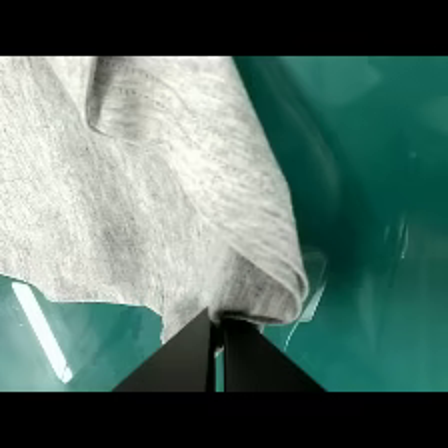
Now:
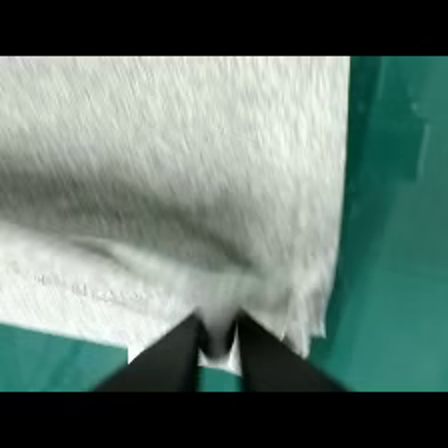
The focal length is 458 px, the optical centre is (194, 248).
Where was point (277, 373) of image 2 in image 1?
on the gripper
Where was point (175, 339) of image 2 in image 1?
on the gripper
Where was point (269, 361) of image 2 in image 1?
on the gripper
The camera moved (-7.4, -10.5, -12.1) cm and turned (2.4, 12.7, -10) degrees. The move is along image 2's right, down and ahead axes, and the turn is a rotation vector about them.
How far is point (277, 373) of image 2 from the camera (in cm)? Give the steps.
Same point in image 1: it moves with the camera, so can't triangulate
Depth ≈ 11.3 cm
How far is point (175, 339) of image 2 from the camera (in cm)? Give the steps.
Same point in image 1: it moves with the camera, so can't triangulate
Depth ≈ 13.5 cm
